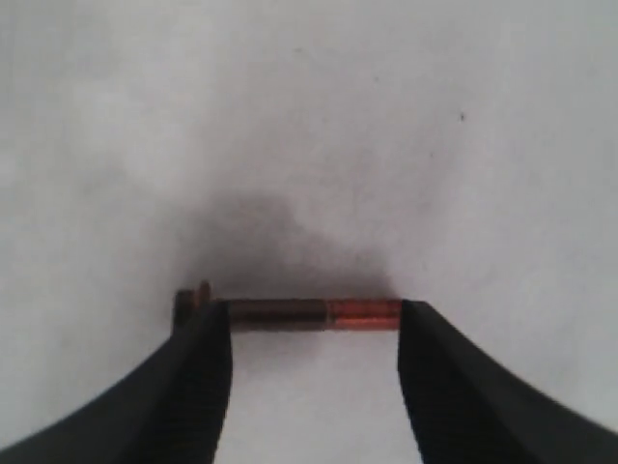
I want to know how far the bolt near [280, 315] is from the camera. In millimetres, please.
146 millimetres
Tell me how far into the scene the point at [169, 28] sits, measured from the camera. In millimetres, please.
168 millimetres
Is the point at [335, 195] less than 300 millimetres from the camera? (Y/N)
Y
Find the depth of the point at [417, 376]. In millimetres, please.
103 millimetres
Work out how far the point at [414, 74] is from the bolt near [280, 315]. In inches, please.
3.9 inches
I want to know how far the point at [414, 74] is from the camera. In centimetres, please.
17.5 centimetres
